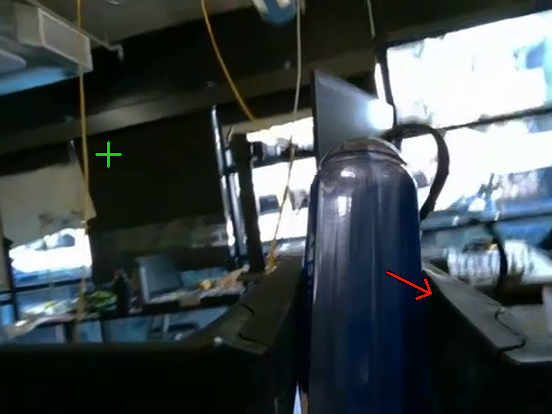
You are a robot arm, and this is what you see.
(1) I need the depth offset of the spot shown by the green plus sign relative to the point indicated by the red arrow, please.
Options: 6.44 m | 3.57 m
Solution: 3.57 m
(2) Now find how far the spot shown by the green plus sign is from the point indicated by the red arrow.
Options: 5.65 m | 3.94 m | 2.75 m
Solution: 3.94 m
